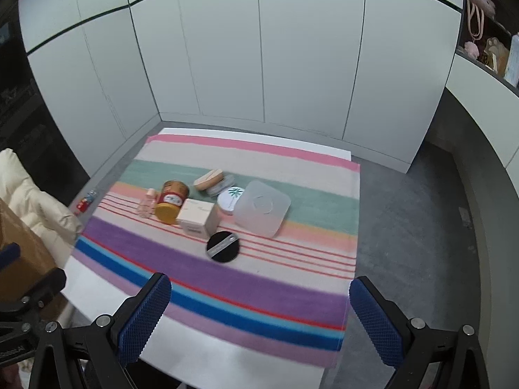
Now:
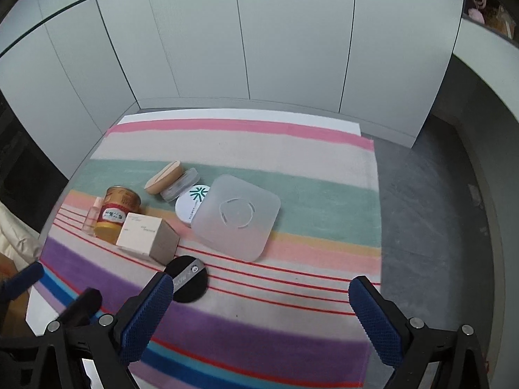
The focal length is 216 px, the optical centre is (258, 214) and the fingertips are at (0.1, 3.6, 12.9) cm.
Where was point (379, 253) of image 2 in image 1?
[355, 238]
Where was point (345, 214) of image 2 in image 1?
[335, 213]
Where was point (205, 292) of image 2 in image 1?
[237, 255]
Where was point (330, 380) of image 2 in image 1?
[321, 321]
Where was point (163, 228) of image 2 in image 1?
[214, 210]
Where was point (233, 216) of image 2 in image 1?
[260, 206]
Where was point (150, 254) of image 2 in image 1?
[204, 225]
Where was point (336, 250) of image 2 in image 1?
[327, 234]
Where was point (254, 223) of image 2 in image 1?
[273, 212]
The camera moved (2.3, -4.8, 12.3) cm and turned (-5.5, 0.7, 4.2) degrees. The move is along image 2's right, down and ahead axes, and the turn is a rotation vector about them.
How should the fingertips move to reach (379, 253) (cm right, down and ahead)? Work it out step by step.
In image 1: (355, 238)
Lens distortion: significant, but it mostly cancels in the depth
Without the rotation = (355, 238) rotated by (5.5, -0.7, -4.2) degrees = (352, 210)
Disparity in y = 210 - 253 = -43 px
Pixels from centre = 210 - 214 = -4 px
Depth = (focal length × move down - pixels from centre × move ahead) / disparity = (216 × (-4.8) - (-4) × 12.3) / (-43) = (-1036.8 - (-49.2)) / (-43) = -987.6 / (-43) = 23.0 cm
Right of the camera ≈ 14.6 cm
Down from the camera ≈ 4.7 cm
Offset = (right, down, depth) - fingertips = (14.6, 4.7, 23.0) - (0.1, 3.6, 12.9) = (14.5, 1.1, 10.1) cm
Between the fingers? no
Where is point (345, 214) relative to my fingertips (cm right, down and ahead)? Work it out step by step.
In image 1: (335, 213)
Lens distortion: small
Without the rotation = (335, 213) rotated by (5.5, -0.7, -4.2) degrees = (331, 187)
Disparity in y = 187 - 214 = -27 px
Pixels from centre = 187 - 214 = -27 px
Depth = (focal length × move down - pixels from centre × move ahead) / disparity = (216 × (-4.8) - (-27) × 12.3) / (-27) = (-1036.8 - (-332.1)) / (-27) = -704.7 / (-27) = 26.1 cm
Right of the camera ≈ 11.1 cm
Down from the camera ≈ 0.0 cm
Offset = (right, down, depth) - fingertips = (11.1, 0.0, 26.1) - (0.1, 3.6, 12.9) = (11.0, -3.6, 13.2) cm
Between the fingers? no
